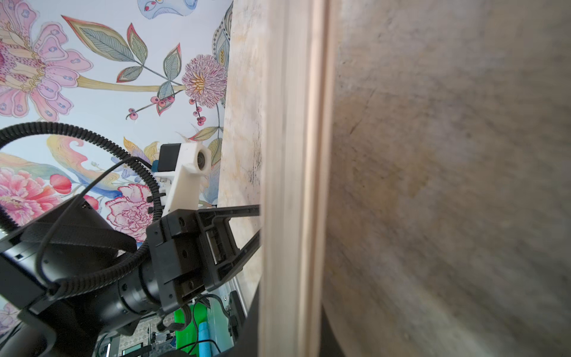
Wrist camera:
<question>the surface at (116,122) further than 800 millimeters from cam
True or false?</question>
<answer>false</answer>
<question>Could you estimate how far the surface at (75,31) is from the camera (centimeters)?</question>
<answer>The depth is 29.0 centimeters.</answer>
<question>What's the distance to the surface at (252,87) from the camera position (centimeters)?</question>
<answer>The camera is 25.8 centimeters from the surface at (252,87).</answer>
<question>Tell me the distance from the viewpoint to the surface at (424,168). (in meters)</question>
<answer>Roughly 0.086 meters from the viewpoint.</answer>
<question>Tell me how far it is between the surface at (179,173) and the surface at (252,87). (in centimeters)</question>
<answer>Estimated: 13.6 centimeters.</answer>
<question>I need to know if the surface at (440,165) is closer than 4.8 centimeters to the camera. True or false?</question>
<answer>false</answer>
